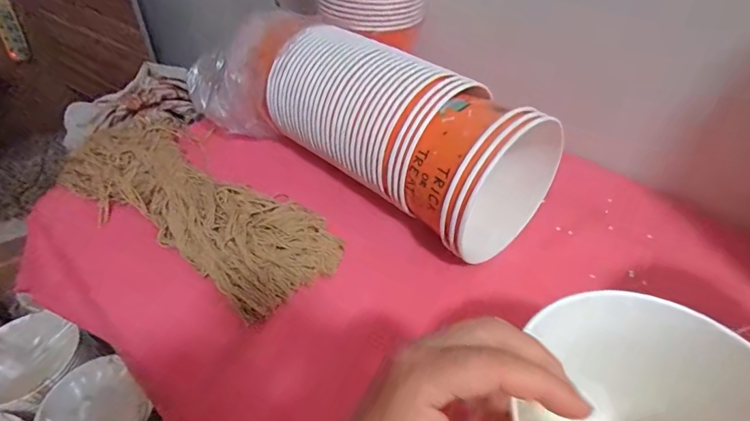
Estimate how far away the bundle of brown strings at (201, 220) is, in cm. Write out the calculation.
Edges: (91, 136), (308, 284)
Actual span ≈ 30.0 cm
Span in pixels = sqrt((308 - 91)^2 + (284 - 136)^2) = 263 px
Focal length ≈ 430 px
Distance = focal length * actual span / span in pixels = 430 * 30.0 / 263 = 49.0 cm
